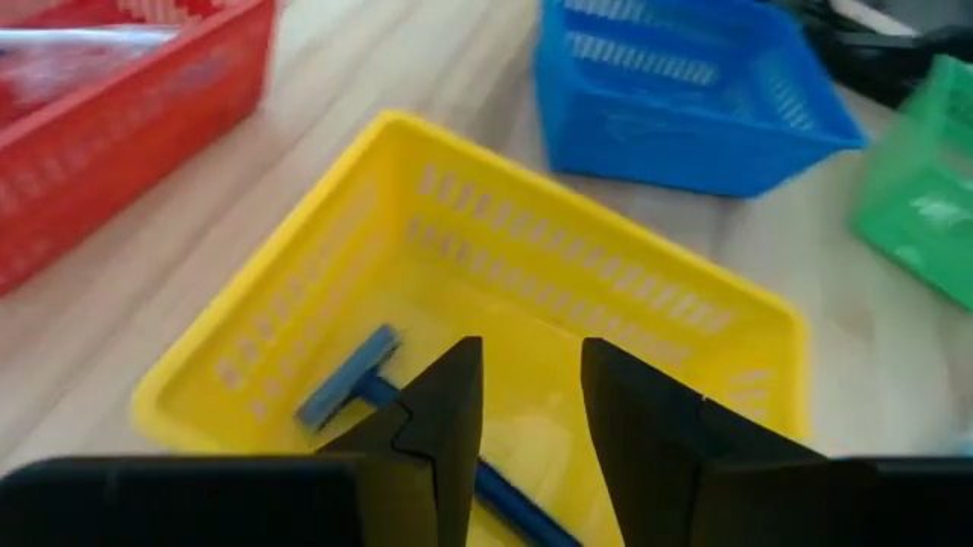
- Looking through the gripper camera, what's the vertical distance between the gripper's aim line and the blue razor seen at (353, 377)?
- 26 mm down
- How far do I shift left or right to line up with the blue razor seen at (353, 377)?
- 53 mm left
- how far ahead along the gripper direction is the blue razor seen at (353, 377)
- Approx. 36 mm
